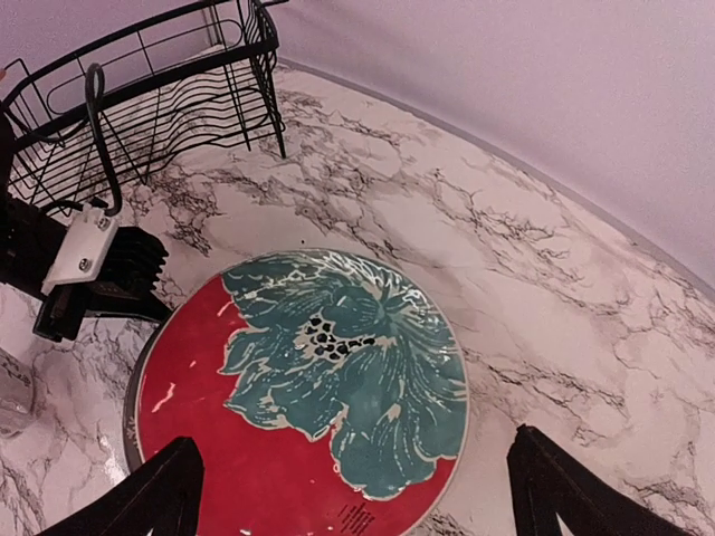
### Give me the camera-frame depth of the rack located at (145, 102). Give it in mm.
around 603 millimeters

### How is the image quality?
Somewhat soft and grainy, with a pinkish tint.

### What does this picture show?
A round red item with a large teal flower design lies on a marbled surface, with a black wire rack and part of a dark mechanical device at the left.

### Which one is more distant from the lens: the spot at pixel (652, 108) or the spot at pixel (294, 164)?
the spot at pixel (294, 164)

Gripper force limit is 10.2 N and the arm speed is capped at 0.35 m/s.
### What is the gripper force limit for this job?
10.2 N

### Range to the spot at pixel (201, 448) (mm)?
around 210 millimeters

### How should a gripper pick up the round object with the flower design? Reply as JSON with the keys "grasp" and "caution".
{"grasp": "pinch it at the rim", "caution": "grip gently and keep it level so it does not slip or knock against anything"}

